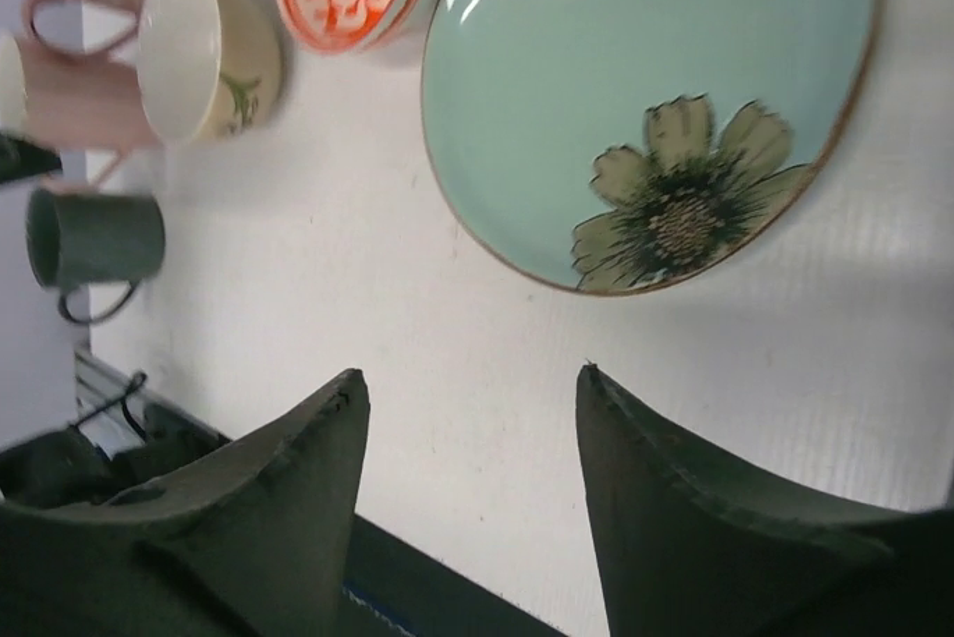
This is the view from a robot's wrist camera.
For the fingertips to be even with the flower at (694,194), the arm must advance 4 inches.
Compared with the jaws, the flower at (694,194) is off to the right.
